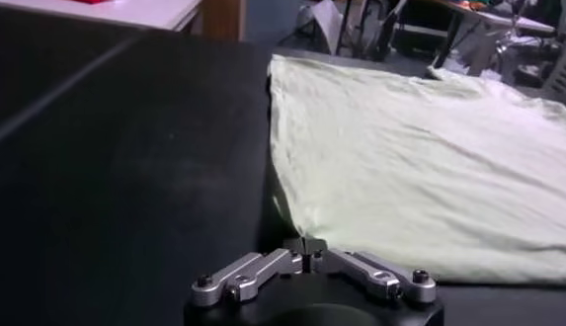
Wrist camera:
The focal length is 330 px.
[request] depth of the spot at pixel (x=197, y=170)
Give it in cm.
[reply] Maybe 31.2 centimetres.
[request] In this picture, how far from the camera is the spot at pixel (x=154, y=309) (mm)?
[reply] That's 199 millimetres.
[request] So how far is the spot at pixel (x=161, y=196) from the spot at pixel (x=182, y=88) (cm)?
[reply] Roughly 21.5 centimetres in a straight line.
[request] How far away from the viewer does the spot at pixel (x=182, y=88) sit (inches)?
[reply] Around 17.5 inches.
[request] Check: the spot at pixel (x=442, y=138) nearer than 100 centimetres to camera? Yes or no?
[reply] yes
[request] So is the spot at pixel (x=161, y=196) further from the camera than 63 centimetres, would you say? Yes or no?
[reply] no
